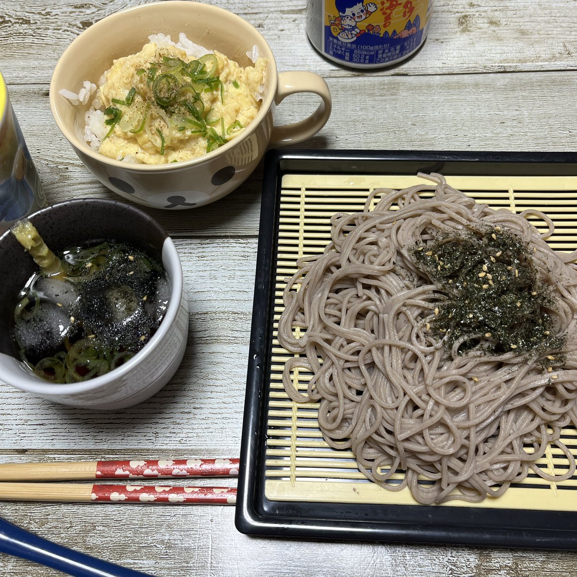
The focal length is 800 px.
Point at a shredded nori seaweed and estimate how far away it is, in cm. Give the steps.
Location: (488, 293)
Edge pixels: (429, 241), (559, 358)
Size in the image = √((559 - 429)² + (358 - 241)²) = 175 px
Physical size ≈ 9.4 cm
Distance from the camera = focal length × physical size / size in the image = 800 × 9.4 / 175 = 43.0 cm
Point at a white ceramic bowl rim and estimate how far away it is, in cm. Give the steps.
Location: (134, 360)
Edge pixels: (55, 395), (181, 269)
Size in the image = √((181 - 55)² + (395 - 269)²) = 178 px
Physical size ≈ 8.3 cm
Distance from the camera = focal length × physical size / size in the image = 800 × 8.3 / 178 = 37.3 cm
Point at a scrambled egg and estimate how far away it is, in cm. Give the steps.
Location: (173, 119)
Edge pixels: (106, 116), (261, 89)
Size in the image = √((261 - 106)² + (116 - 89)²) = 157 px
Physical size ≈ 9.0 cm
Distance from the camera = focal length × physical size / size in the image = 800 × 9.0 / 157 = 45.9 cm
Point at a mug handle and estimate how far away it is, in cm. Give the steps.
Location: (312, 120)
Edge pixels: (292, 144), (309, 72)
Size in the image = √((309 - 292)² + (144 - 72)²) = 74 px
Physical size ≈ 4.4 cm
Distance from the camera = focal length × physical size / size in the image = 800 × 4.4 / 74 = 47.6 cm
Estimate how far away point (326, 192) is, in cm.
49.4
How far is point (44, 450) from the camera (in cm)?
44.5
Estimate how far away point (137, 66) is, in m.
0.460
